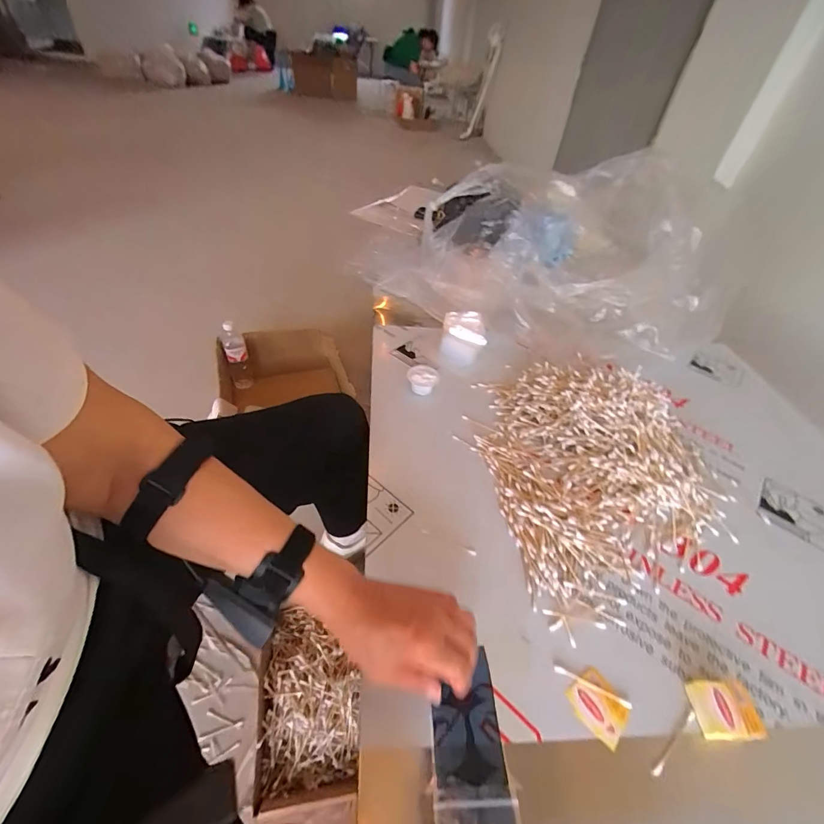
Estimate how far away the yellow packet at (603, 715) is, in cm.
37.3
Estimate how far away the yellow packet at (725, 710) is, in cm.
36.7
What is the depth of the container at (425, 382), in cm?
67.5
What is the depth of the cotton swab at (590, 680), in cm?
38.1
